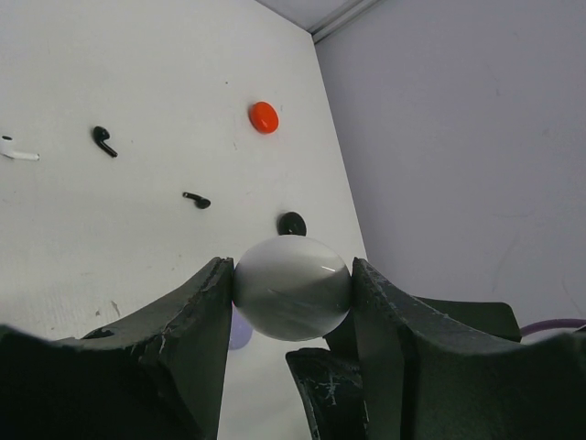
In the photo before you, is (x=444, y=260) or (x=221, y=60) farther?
(x=444, y=260)

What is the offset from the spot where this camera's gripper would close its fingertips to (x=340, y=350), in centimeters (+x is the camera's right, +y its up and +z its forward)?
(2.5, -5.1, 4.5)

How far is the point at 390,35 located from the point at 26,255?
0.69 m

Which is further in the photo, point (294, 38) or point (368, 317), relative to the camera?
point (294, 38)

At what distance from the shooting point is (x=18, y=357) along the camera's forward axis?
0.129 ft

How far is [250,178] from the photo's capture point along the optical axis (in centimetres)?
50.5

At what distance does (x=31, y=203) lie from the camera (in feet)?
0.97

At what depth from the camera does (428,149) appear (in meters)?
0.66

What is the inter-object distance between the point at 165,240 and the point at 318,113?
0.43 meters

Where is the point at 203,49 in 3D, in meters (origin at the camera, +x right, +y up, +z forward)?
(-0.125, 0.241, 0.496)

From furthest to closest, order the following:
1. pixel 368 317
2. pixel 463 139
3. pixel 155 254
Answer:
pixel 463 139, pixel 155 254, pixel 368 317

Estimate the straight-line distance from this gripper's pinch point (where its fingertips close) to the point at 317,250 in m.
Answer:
0.01

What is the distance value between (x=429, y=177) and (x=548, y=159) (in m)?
0.18

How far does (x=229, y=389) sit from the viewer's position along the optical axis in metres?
0.40

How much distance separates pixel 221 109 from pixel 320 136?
0.788 ft

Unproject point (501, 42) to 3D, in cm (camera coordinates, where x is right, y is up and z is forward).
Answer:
(34.0, 29.6, 58.1)

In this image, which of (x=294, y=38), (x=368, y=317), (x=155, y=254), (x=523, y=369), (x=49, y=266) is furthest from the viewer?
(x=294, y=38)

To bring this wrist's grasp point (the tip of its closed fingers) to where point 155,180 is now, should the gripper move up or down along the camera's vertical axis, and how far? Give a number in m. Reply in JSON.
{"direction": "up", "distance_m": 0.065}

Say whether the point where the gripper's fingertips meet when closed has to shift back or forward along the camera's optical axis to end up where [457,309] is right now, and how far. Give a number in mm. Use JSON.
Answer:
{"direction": "forward", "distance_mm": 45}

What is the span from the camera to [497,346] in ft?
0.20

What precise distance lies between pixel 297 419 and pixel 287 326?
38.2 cm

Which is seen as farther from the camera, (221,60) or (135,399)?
(221,60)

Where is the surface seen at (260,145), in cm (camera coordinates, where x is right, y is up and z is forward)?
(-4.9, 11.7, 53.8)

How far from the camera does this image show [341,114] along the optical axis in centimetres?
76.3

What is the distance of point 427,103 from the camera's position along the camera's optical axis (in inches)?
25.85

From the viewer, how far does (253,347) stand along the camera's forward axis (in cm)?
43.5

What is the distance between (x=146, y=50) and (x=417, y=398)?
469 millimetres
